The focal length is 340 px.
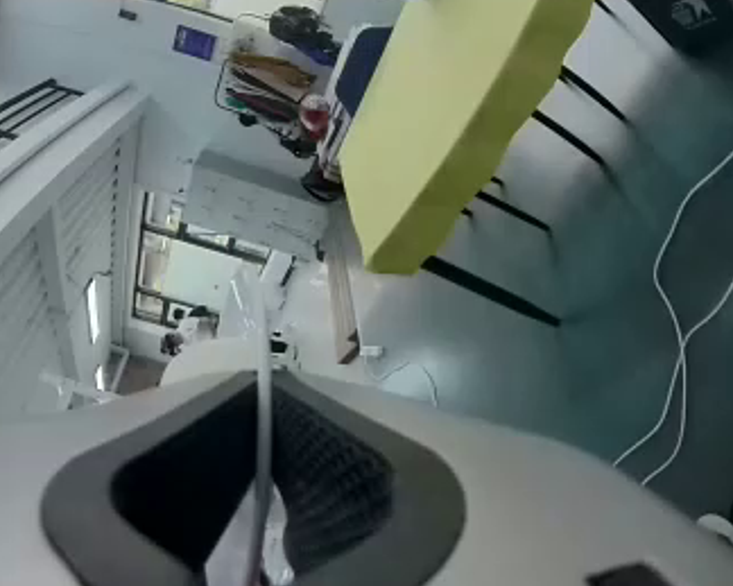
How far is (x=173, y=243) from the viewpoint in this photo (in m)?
4.868

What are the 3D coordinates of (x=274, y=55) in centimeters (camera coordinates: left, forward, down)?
(79.2, 270.4, -228.6)

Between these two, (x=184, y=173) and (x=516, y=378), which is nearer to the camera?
(x=516, y=378)

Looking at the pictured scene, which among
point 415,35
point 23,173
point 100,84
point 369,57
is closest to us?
point 415,35

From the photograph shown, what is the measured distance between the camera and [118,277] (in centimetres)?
472.0

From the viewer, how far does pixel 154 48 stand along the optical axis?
2564mm

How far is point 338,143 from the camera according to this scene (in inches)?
106.29

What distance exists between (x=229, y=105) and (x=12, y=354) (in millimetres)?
3366

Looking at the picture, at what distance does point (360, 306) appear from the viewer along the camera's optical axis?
249.7 cm

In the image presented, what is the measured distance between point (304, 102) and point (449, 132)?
246.0 cm

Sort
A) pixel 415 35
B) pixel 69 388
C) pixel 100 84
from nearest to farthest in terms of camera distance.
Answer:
pixel 415 35
pixel 69 388
pixel 100 84

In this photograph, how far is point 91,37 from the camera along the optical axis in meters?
2.238

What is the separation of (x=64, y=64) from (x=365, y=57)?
402.8 cm

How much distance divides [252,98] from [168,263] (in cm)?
356.6

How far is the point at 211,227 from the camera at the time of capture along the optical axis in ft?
13.104

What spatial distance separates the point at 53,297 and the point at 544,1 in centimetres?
402.8

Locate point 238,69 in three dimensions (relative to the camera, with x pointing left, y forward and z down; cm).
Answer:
(115.3, 265.8, -214.8)

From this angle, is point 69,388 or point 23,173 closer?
point 69,388

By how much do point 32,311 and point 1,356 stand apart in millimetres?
561

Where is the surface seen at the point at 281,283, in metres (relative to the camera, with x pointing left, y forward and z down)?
(1.380, 5.564, -0.125)

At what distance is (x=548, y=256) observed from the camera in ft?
4.070

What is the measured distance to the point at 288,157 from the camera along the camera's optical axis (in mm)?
3871

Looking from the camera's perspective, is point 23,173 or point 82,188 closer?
point 23,173
